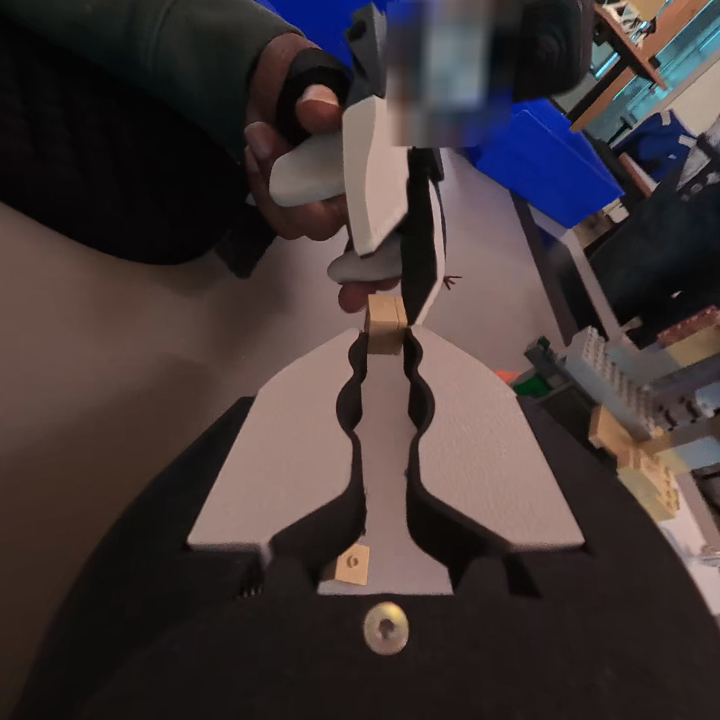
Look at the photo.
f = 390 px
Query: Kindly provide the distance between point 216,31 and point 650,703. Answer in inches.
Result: Just about 11.4 inches.
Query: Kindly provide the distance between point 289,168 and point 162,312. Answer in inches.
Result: Just about 4.1 inches.
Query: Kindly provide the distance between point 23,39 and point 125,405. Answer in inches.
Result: Just about 8.7 inches.
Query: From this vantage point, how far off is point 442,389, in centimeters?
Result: The depth is 9.6 centimeters.
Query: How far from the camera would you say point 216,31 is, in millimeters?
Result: 207 millimeters or so.
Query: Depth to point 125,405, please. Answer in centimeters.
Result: About 17.6 centimeters from the camera.
